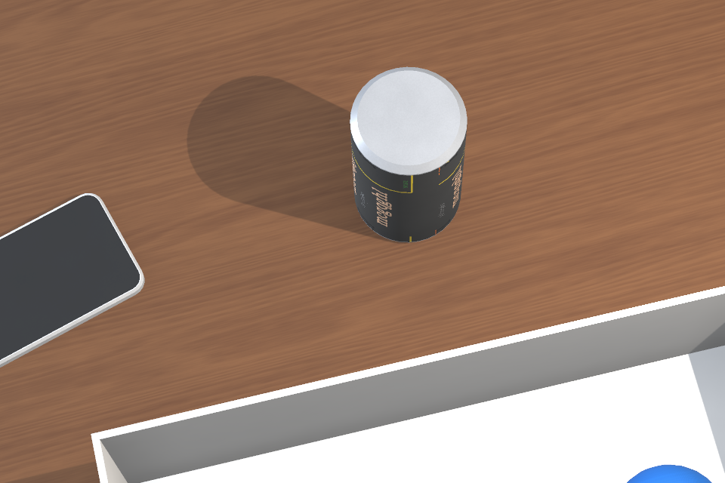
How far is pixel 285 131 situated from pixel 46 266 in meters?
0.171

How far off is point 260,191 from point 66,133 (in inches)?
5.09

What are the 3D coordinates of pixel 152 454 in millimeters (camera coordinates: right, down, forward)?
(-118, 120, 1056)

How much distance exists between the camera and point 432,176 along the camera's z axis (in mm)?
1060

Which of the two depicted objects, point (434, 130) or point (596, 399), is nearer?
point (434, 130)

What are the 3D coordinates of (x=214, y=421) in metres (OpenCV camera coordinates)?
(-0.080, 0.098, 1.020)

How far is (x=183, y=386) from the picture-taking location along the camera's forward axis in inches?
44.60

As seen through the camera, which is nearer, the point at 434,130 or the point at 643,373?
the point at 434,130

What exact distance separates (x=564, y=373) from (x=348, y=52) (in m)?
0.256

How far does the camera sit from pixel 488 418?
1.120 meters

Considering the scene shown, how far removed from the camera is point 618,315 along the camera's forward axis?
3.339 ft

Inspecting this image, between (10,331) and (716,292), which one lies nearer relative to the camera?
(716,292)

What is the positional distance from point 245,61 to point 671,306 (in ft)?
1.113

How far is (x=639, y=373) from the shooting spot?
3.699 ft

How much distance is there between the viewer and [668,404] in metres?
1.121

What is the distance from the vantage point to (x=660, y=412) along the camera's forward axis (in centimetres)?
111.9

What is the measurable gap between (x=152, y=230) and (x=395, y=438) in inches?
7.89

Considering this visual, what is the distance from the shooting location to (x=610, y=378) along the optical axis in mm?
1127

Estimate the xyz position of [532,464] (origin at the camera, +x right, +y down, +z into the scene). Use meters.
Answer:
(0.100, 0.132, 1.110)

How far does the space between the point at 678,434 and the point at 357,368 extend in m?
0.195

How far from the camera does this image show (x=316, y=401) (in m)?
1.031
